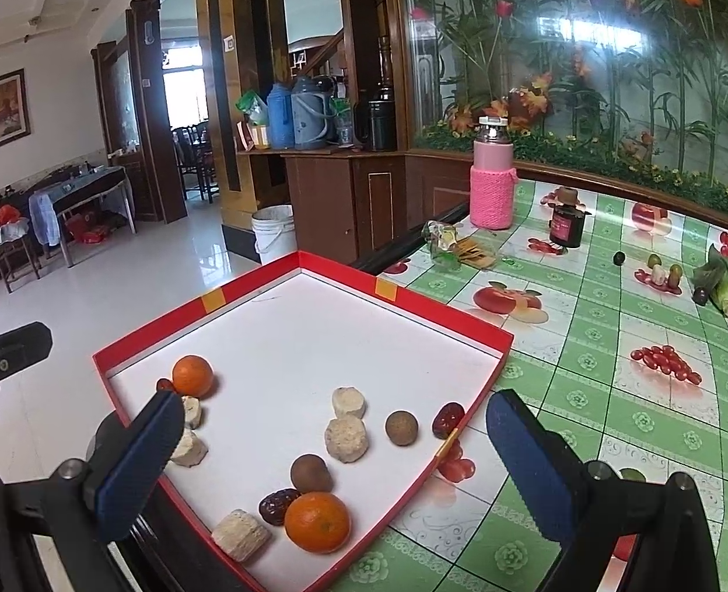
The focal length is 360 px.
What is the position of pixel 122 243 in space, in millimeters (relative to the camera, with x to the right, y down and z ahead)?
(-2345, -516, 2910)

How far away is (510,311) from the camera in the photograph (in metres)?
0.36

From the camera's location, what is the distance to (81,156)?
3.37 metres

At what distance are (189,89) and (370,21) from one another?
3970 millimetres

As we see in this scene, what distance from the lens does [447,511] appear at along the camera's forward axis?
0.605 ft

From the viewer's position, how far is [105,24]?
2480 mm

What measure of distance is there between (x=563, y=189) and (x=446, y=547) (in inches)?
20.38

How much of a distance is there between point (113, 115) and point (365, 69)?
13.017 feet

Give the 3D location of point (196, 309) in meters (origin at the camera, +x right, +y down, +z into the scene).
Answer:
(-0.163, 0.014, 0.324)

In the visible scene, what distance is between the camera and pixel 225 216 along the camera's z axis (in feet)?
7.75

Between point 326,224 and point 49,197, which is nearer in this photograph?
point 326,224

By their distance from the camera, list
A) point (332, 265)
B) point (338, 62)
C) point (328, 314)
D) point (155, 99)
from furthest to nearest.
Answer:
point (155, 99) > point (338, 62) > point (332, 265) > point (328, 314)

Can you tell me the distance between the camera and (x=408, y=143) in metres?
1.50

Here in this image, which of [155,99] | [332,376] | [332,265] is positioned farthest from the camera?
[155,99]

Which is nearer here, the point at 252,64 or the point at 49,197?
the point at 252,64

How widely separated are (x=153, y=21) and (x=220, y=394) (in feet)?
13.08

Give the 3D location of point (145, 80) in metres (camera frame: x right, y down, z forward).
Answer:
(-2.095, -2.131, 2.564)

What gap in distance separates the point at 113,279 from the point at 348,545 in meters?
2.78

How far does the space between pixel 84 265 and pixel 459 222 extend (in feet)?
10.75

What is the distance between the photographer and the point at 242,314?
1.151ft

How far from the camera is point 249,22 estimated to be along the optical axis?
1.61m

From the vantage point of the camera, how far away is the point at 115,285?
211.8cm

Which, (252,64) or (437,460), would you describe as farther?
(252,64)
